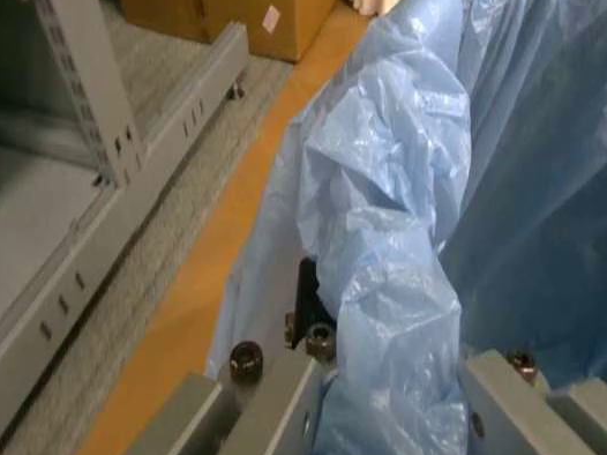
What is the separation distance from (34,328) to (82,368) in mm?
73

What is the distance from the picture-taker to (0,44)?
50.9 centimetres

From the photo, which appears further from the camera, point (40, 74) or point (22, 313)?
point (40, 74)

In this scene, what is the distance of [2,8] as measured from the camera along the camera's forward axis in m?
0.478

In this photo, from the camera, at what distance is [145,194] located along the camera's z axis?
0.582 meters

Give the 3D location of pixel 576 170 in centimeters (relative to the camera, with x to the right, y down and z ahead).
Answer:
(14.4, -2.3, 18.7)

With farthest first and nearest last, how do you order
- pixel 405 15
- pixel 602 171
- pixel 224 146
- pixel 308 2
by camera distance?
1. pixel 308 2
2. pixel 224 146
3. pixel 602 171
4. pixel 405 15

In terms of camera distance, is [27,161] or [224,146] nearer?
[27,161]

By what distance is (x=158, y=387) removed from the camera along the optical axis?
46.3 centimetres

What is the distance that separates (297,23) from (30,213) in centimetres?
60.3

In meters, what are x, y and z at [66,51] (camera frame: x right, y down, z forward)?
(-0.265, -0.148, 0.437)

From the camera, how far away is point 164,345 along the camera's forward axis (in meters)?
0.497

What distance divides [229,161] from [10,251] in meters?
0.346

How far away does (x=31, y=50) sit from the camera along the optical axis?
49.4 centimetres

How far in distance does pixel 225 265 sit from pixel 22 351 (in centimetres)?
25.0

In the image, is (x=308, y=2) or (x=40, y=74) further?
(x=308, y=2)

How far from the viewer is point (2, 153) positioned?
1.818 feet

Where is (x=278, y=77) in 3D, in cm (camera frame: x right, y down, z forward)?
(-5.6, -26.2, 88.5)

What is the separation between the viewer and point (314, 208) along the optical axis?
117mm

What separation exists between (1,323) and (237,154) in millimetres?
412

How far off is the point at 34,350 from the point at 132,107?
18.89 inches

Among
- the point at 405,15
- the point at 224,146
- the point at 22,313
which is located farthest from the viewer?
the point at 224,146

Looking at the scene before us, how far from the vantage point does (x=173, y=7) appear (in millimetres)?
949
